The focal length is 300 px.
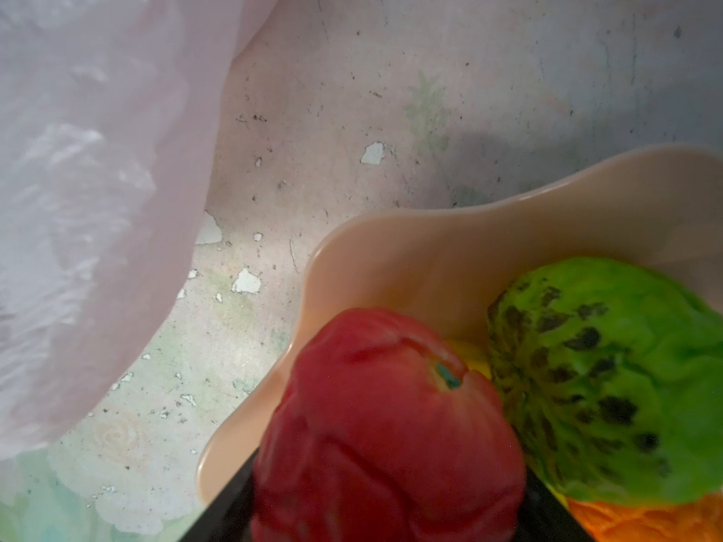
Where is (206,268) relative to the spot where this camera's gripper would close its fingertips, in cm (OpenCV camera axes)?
(-9.1, -5.4, 8.2)

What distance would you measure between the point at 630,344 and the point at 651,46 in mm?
137

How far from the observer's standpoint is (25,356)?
6.7 cm

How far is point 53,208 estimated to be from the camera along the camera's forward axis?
65mm

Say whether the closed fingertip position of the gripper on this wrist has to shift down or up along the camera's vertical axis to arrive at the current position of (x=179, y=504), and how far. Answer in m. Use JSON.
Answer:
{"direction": "down", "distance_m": 0.090}

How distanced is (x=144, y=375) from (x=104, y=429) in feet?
0.162

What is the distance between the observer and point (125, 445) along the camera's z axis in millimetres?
200

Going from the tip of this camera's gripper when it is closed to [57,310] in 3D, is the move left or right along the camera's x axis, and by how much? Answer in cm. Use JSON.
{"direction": "left", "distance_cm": 7.1}

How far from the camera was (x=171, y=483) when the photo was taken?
200 millimetres

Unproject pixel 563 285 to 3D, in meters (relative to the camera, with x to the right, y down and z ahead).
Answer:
(0.064, 0.004, 0.094)

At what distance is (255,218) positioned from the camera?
0.168 meters

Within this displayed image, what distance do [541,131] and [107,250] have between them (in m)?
0.171

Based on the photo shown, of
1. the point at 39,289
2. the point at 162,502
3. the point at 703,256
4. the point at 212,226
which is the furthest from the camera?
the point at 162,502

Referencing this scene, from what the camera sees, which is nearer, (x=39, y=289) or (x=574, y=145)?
(x=39, y=289)

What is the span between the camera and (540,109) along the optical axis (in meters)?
0.142

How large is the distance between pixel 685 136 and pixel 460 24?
0.374 ft

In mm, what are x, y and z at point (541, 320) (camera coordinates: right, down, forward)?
(56, 15, 92)

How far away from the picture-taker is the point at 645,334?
0.255ft

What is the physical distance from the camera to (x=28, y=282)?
6.6 centimetres

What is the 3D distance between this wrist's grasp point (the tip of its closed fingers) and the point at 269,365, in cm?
10.3

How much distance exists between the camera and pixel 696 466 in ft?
0.221

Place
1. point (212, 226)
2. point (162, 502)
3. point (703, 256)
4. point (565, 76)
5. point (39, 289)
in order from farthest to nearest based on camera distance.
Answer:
1. point (162, 502)
2. point (212, 226)
3. point (565, 76)
4. point (703, 256)
5. point (39, 289)

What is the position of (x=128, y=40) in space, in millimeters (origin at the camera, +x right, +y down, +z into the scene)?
(-47, -44, 65)

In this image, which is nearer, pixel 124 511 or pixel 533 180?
pixel 533 180

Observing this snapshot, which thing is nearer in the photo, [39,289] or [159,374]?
[39,289]

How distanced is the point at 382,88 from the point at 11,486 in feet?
1.131

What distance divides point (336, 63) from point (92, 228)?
0.420 ft
